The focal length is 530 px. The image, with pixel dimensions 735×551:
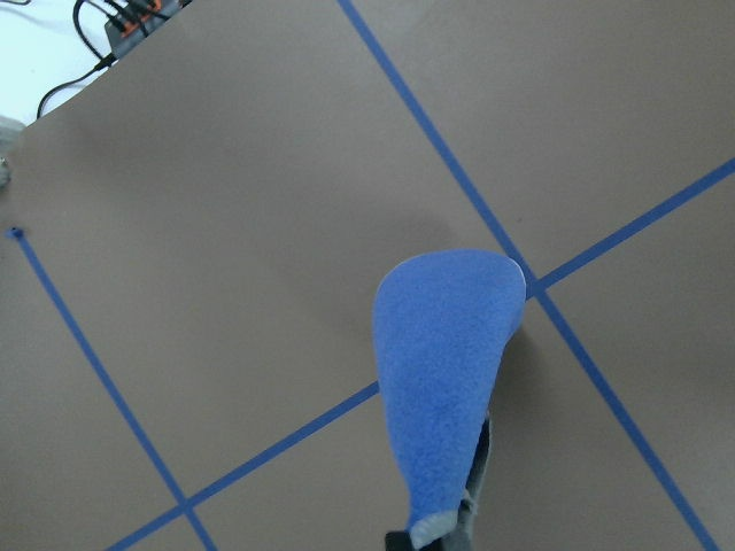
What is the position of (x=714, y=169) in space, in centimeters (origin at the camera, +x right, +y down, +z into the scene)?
(28.1, -8.5, 43.0)

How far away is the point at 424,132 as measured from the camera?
46.9cm

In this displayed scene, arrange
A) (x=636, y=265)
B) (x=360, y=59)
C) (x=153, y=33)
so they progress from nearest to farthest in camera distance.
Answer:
(x=636, y=265), (x=360, y=59), (x=153, y=33)

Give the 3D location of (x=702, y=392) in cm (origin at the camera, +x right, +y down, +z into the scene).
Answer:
(27.5, 9.8, 43.7)

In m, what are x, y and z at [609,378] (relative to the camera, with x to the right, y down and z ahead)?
(0.203, 0.088, 0.449)

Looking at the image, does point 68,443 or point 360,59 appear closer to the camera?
point 360,59

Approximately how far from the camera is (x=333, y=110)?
0.482 meters

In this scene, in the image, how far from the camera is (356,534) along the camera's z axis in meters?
0.490

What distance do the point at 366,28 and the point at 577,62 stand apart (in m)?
0.184

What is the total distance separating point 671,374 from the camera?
17.34 inches

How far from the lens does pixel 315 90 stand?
485 millimetres

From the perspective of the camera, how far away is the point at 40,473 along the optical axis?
54.5 cm

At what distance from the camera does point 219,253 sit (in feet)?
1.656

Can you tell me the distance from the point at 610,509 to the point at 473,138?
33.9cm

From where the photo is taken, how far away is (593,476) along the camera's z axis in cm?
45.3

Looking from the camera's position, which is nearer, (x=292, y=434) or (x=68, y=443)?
(x=292, y=434)

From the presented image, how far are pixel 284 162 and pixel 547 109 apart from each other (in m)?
0.236

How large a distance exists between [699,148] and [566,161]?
4.10 inches

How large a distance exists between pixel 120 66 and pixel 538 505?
56.3cm

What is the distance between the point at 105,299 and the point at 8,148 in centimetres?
18.6

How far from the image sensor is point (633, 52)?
0.438 m

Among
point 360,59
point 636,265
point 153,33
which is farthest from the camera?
point 153,33

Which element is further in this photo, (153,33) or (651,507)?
(153,33)
